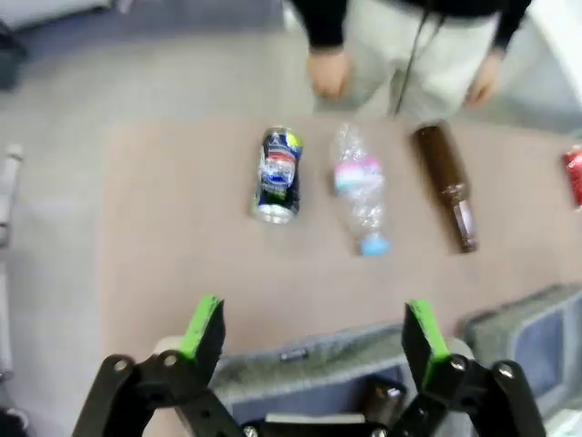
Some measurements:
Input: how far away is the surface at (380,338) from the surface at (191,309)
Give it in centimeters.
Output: About 22.4 cm.
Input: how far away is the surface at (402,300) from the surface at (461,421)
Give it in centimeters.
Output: About 17.6 cm.
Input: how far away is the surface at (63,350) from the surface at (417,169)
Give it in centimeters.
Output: About 134.5 cm.
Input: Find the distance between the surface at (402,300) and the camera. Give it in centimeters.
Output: It's about 40.8 cm away.
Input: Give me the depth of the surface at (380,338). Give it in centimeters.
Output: Roughly 35.8 cm.
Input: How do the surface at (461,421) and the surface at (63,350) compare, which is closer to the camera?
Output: The surface at (461,421) is nearer.
